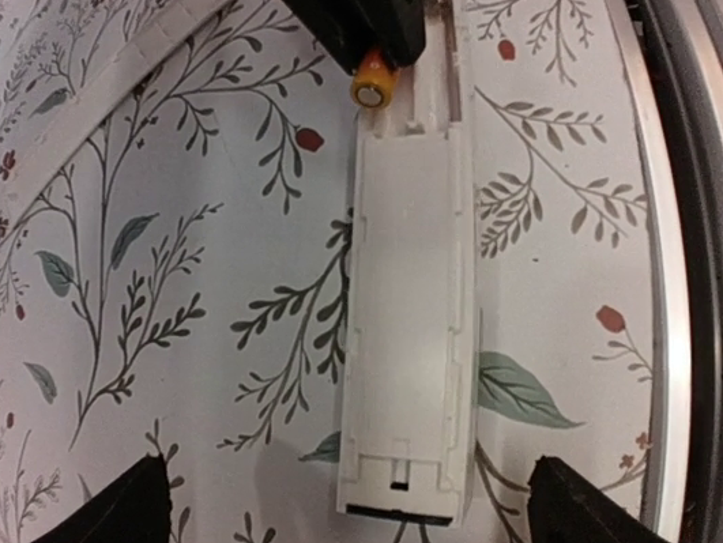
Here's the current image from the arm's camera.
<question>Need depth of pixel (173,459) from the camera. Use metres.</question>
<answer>0.134m</answer>
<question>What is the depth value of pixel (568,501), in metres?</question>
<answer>0.077m</answer>
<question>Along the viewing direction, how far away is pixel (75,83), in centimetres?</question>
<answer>18.4cm</answer>
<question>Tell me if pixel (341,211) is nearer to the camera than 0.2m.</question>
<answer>Yes</answer>
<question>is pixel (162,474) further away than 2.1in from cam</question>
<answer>Yes</answer>
